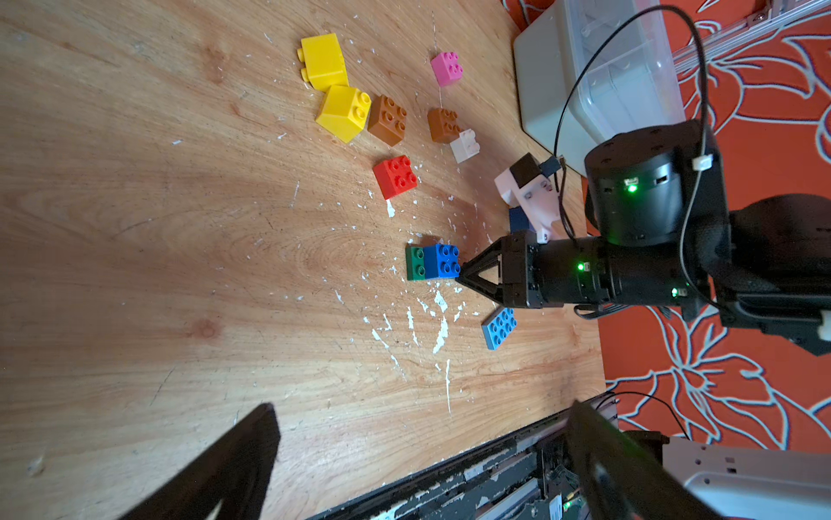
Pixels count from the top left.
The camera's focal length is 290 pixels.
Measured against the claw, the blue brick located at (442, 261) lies right.
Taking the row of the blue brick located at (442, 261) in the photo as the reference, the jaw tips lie below it.
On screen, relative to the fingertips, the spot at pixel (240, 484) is lower.
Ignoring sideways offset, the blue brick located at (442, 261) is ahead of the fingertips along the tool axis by 19.9 centimeters.
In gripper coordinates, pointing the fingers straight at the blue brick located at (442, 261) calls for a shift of 2.4 centimeters right and 5.5 centimeters down.
